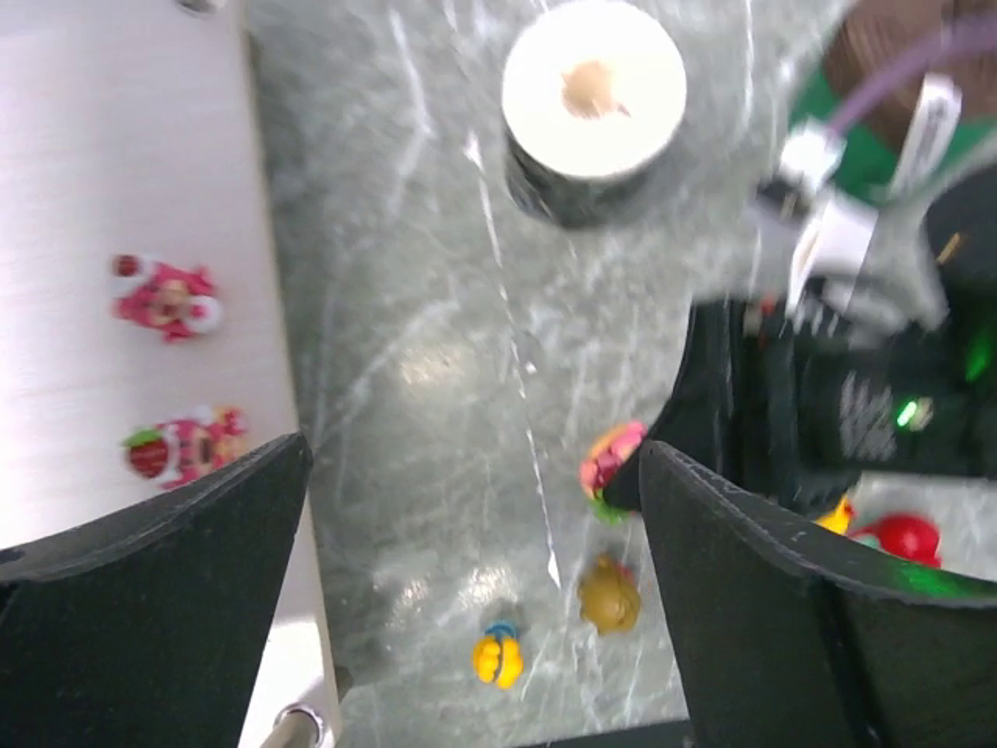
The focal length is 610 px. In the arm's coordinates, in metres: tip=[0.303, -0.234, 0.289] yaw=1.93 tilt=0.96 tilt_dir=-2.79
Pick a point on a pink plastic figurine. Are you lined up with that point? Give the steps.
Pink plastic figurine: pixel (172, 299)
Where the gripper would land if it went straight down: (488, 434)
Offset right in the picture ≈ -0.174 m
Offset up in the picture ≈ 0.073 m
Picture right, in the arm's axes = (cos(yaw), sin(yaw)) = (cos(1.93), sin(1.93)) = (-0.352, 0.936)
Picture up, in the arm's axes = (-sin(yaw), cos(yaw)) = (-0.936, -0.352)
Move = offset right × picture right + offset up × picture up = -0.174 × (-0.352, 0.936) + 0.073 × (-0.936, -0.352) = (-0.007, -0.189) m
Target = tip + move = (0.303, -0.234) + (-0.007, -0.189) = (0.296, -0.423) m
Length of the move = √((-0.007)² + (-0.189)²) = 0.189 m
Lined up (within 0.02 m)? 0.189 ≥ 0.02, so no
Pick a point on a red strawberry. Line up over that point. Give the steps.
Red strawberry: pixel (147, 444)
Where the gripper would land if it went straight down: (488, 434)
Offset right in the picture ≈ -0.171 m
Offset up in the picture ≈ -0.005 m
Picture right, in the arm's axes = (cos(yaw), sin(yaw)) = (cos(1.93), sin(1.93)) = (-0.352, 0.936)
Picture up, in the arm's axes = (-sin(yaw), cos(yaw)) = (-0.936, -0.352)
Move = offset right × picture right + offset up × picture up = -0.171 × (-0.352, 0.936) + (-0.005) × (-0.936, -0.352) = (0.065, -0.158) m
Target = tip + move = (0.303, -0.234) + (0.065, -0.158) = (0.368, -0.392) m
Length of the move = √(0.065² + (-0.158)²) = 0.171 m
Lined up before moving (within 0.02 m)? 0.171 ≥ 0.02, so no
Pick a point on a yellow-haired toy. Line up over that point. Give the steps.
Yellow-haired toy: pixel (496, 661)
Where the gripper would land if it went straight down: (488, 434)
Offset right in the picture ≈ 0.007 m
Offset up in the picture ≈ -0.138 m
Picture right, in the arm's axes = (cos(yaw), sin(yaw)) = (cos(1.93), sin(1.93)) = (-0.352, 0.936)
Picture up, in the arm's axes = (-sin(yaw), cos(yaw)) = (-0.936, -0.352)
Move = offset right × picture right + offset up × picture up = 0.007 × (-0.352, 0.936) + (-0.138) × (-0.936, -0.352) = (0.127, 0.055) m
Target = tip + move = (0.303, -0.234) + (0.127, 0.055) = (0.430, -0.179) m
Length of the move = √(0.127² + 0.055²) = 0.138 m
Lined up before moving (within 0.02 m)? 0.138 ≥ 0.02, so no
